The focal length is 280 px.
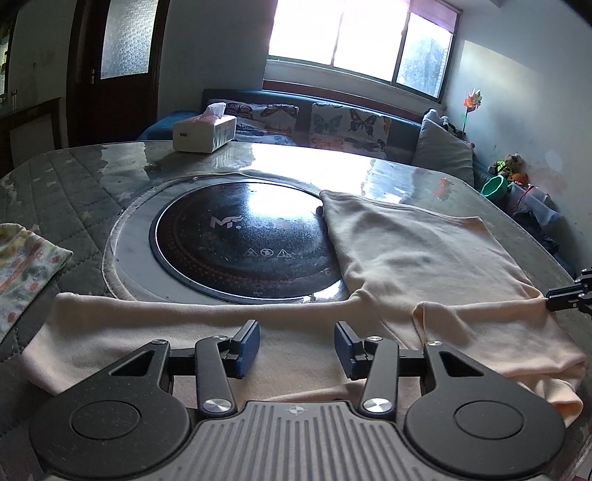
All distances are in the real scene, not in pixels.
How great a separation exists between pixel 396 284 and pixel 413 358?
0.443 ft

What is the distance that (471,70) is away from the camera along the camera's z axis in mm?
1901

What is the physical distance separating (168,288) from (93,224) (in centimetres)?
14.1

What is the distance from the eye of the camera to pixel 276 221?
29.6 cm

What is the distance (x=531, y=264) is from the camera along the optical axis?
1.115 feet

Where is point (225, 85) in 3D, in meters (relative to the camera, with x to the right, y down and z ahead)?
(-0.503, -1.237, 1.618)

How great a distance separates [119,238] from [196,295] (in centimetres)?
11.4

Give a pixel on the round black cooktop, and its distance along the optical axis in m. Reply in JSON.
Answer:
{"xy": [237, 237], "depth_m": 0.260}

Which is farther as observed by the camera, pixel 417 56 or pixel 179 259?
pixel 417 56

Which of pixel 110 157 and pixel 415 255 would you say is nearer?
pixel 415 255

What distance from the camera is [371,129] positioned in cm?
177.0

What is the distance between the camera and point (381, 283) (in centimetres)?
20.6

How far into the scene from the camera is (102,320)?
0.455ft

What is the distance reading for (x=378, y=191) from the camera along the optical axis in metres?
0.428

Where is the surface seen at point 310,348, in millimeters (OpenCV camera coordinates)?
(9, 54, 161)

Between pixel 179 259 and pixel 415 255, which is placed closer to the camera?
pixel 179 259

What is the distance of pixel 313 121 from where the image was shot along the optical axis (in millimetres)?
1699

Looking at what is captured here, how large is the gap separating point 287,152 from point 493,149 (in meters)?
2.438
